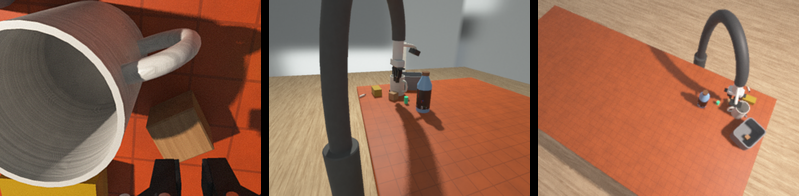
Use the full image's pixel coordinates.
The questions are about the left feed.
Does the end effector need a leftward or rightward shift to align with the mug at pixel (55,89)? left
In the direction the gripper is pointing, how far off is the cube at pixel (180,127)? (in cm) 5.4 cm
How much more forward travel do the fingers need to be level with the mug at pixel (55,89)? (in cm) 8.3 cm
